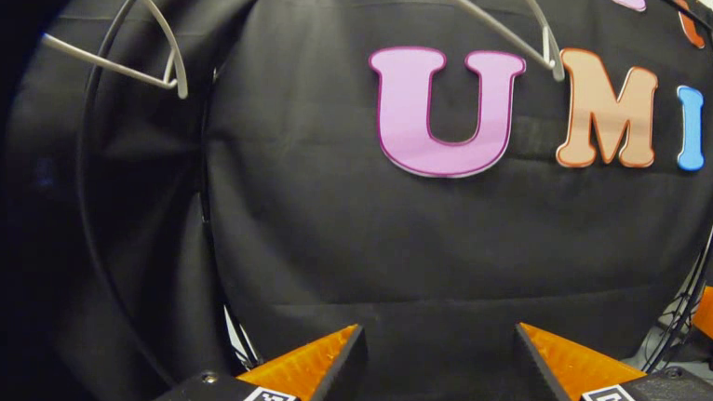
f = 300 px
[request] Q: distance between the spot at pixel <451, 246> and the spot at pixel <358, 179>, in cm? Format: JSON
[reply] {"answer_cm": 23.0}
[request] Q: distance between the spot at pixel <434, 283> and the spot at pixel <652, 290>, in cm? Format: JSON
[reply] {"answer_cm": 68.1}
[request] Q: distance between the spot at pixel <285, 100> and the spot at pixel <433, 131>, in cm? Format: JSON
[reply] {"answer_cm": 28.6}
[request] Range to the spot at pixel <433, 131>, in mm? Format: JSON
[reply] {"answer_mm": 521}
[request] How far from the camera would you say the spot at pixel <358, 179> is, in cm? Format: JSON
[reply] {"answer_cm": 54.0}
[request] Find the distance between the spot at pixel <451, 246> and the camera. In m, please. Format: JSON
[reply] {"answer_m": 0.548}
